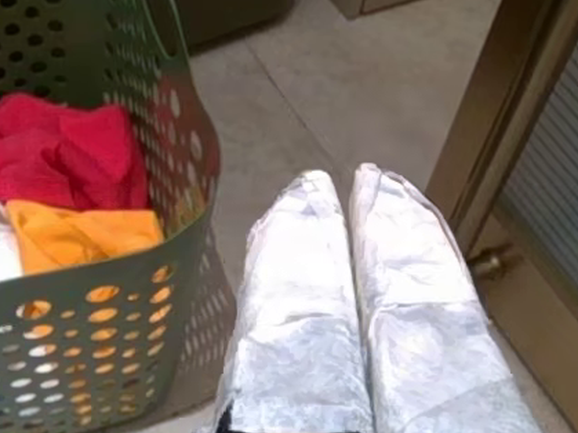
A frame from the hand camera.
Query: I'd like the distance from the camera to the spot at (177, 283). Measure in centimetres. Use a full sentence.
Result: Along the camera's viewing axis, the spot at (177, 283) is 54.8 centimetres out.
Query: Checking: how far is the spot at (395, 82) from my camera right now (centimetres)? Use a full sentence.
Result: The depth of the spot at (395, 82) is 102.4 centimetres.
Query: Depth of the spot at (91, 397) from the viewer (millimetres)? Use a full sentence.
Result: The z-distance from the camera to the spot at (91, 397) is 652 millimetres.
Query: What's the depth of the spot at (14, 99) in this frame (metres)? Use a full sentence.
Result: From where the picture was taken, the spot at (14, 99) is about 0.802 metres away.
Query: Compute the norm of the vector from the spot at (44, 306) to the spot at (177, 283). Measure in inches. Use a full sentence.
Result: A straight line from the spot at (44, 306) to the spot at (177, 283) would be 3.4 inches long.
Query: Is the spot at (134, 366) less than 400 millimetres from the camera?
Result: no
